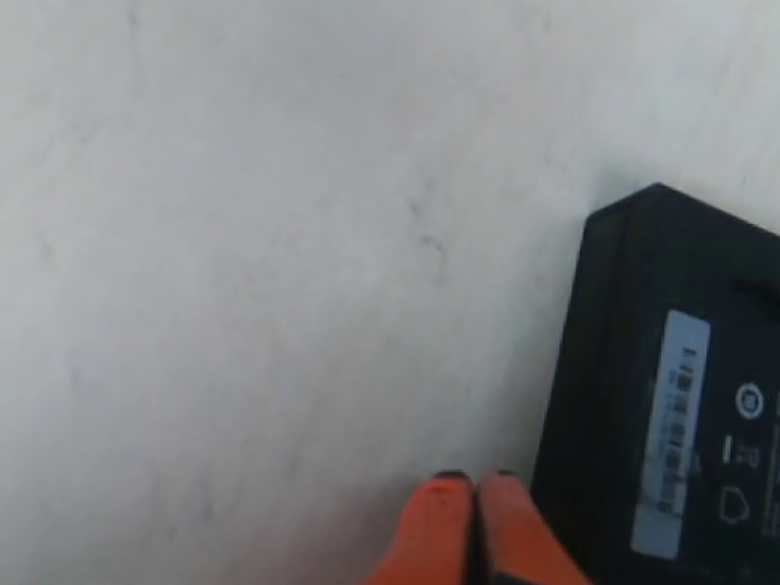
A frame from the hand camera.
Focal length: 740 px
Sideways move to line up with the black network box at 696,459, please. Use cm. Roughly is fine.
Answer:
right 4
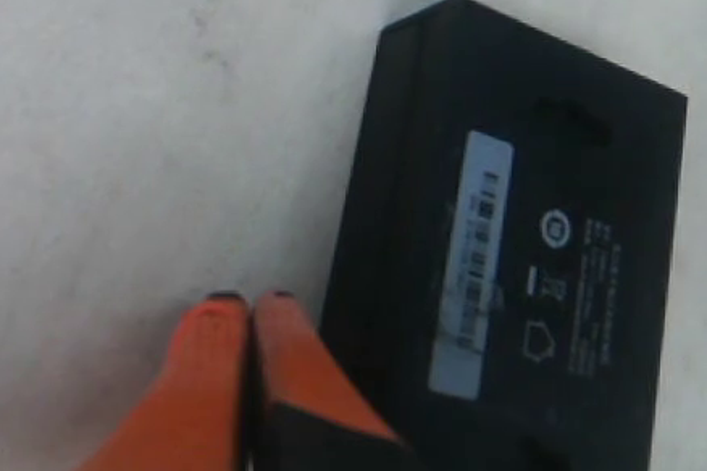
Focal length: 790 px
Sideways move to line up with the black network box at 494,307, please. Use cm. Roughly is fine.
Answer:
right 4
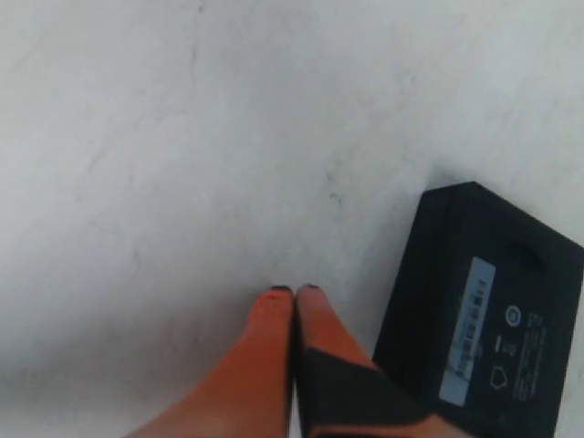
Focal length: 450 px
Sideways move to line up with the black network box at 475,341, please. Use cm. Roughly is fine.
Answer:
right 5
